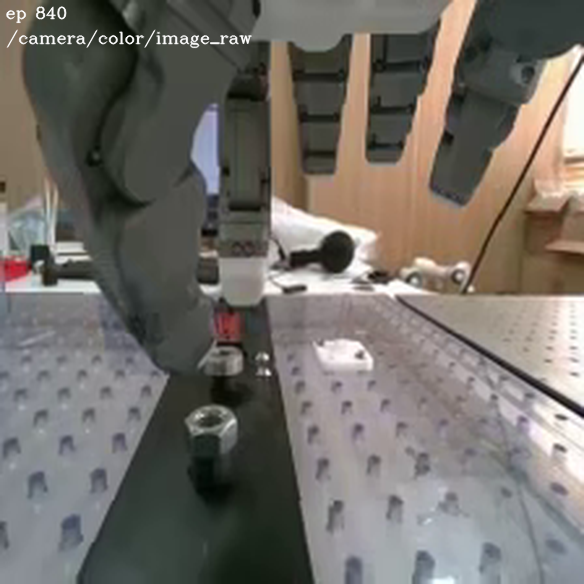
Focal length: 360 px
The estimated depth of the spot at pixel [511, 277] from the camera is 2.988 meters.
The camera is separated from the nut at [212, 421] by 0.147 meters.
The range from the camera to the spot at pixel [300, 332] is 0.341 meters.
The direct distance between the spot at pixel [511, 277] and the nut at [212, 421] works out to 3.398 meters.
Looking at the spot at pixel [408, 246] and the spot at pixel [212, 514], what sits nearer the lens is the spot at pixel [212, 514].
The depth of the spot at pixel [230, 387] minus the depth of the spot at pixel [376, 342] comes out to -0.110 meters.
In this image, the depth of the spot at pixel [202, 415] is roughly 0.145 meters.
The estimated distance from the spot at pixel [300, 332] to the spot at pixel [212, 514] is 0.221 meters.
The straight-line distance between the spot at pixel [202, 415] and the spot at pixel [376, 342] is 0.210 meters.
